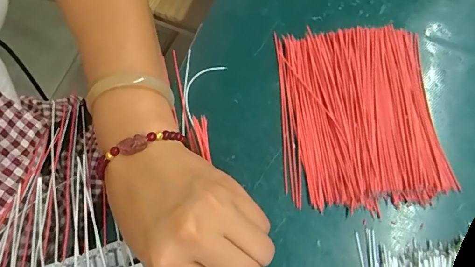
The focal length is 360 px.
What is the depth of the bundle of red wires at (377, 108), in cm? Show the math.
Edges: (377, 27), (377, 216)
Physical size ≈ 15.4 cm
Apparent size = 216 - 27 = 189 px
Distance from the camera = focal length × physical size / apparent size = 360 × 15.4 / 189 = 29.3 cm
